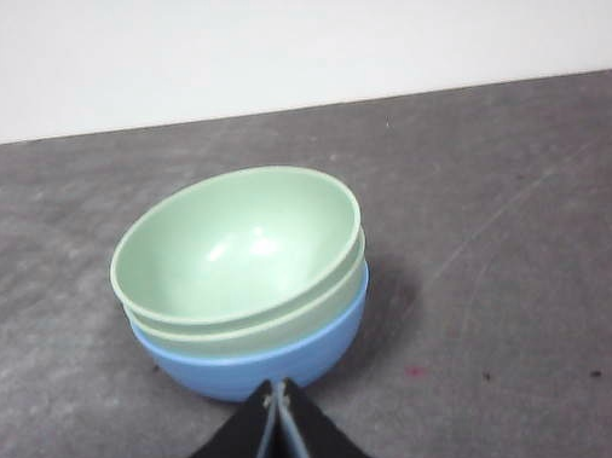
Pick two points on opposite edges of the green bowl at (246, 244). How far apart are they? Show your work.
True size ~ 12.9 cm
Opposite edges: (114, 290), (358, 209)
Size in pixels = sqrt((358 - 114)**2 + (290 - 209)**2) = 257 px
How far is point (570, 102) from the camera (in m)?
0.591
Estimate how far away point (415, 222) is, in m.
0.439
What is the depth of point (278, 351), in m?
0.254
